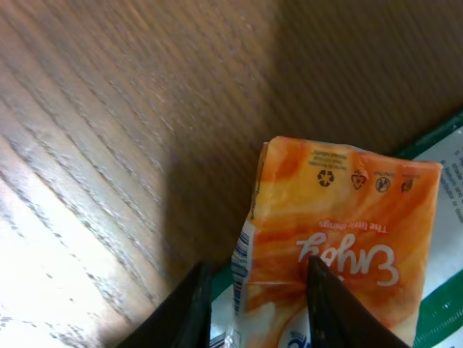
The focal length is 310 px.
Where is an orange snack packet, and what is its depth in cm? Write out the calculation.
Location: (344, 199)
Edge pixels: (241, 237), (424, 268)
Apparent size = √((424 - 241)² + (268 - 237)²) = 186 px
True size ≈ 5.4 cm
Distance from the camera = focal length · true size / apparent size = 310 · 5.4 / 186 = 9.0 cm
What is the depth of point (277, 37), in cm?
10.7
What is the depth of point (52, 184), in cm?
9.7
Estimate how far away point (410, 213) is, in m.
0.089
